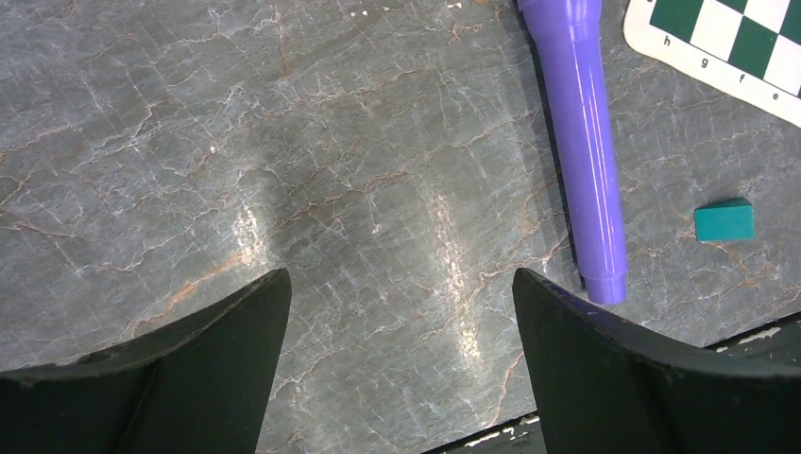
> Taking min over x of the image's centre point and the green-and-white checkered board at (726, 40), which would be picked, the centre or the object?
the centre
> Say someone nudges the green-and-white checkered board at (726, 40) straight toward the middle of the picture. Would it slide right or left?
left
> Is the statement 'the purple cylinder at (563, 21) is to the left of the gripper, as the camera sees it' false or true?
false
